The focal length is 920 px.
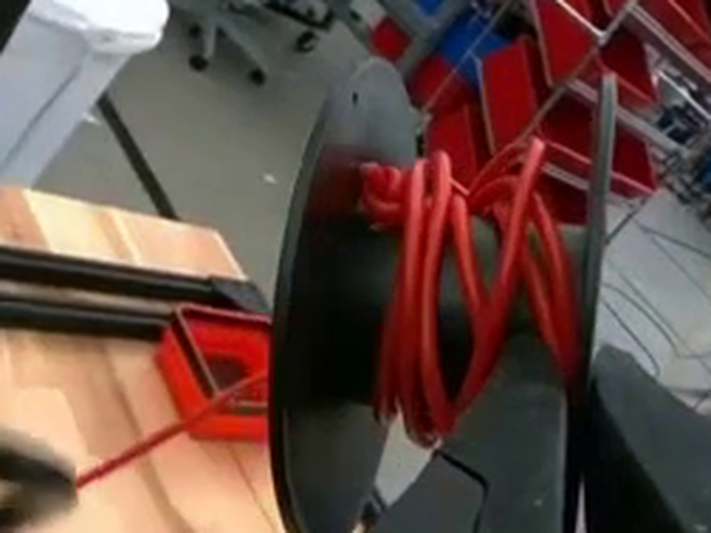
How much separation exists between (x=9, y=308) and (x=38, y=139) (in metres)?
1.358

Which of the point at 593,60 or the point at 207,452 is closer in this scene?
the point at 207,452

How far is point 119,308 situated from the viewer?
796 millimetres

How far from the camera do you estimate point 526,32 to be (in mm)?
3435

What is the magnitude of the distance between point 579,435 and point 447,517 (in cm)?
2.8

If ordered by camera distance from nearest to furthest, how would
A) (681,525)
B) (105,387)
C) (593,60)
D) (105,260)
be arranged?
(681,525), (105,387), (105,260), (593,60)

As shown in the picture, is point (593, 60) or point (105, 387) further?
point (593, 60)

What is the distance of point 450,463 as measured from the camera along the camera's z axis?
7.3cm

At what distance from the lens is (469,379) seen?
105mm

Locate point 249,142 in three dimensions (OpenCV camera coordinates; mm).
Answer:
(-373, -459, 3423)

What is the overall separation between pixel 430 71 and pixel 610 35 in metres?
0.767

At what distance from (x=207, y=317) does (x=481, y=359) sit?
2.375 ft

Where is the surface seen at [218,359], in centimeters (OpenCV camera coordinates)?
(-11.3, 7.9, 80.9)

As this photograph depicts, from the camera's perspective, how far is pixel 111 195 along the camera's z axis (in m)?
2.577

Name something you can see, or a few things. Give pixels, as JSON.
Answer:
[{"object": "round black spool", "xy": [337, 320]}, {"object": "red cord", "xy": [461, 291]}]

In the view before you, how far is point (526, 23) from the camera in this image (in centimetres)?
343.1

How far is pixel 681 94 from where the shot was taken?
3676 mm

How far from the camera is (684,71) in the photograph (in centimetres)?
355.0
